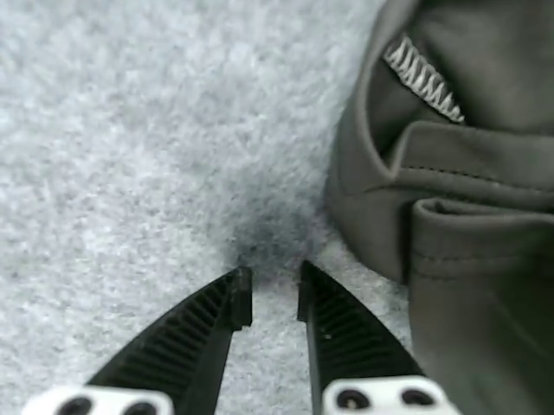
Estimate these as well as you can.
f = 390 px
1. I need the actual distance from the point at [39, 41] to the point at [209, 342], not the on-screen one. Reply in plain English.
The distance is about 7.1 cm.
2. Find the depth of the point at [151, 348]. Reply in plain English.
Close to 8.7 cm.
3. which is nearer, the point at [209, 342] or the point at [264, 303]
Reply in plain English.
The point at [209, 342] sits closer.
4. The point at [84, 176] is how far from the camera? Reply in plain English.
Roughly 9.0 cm from the viewpoint.
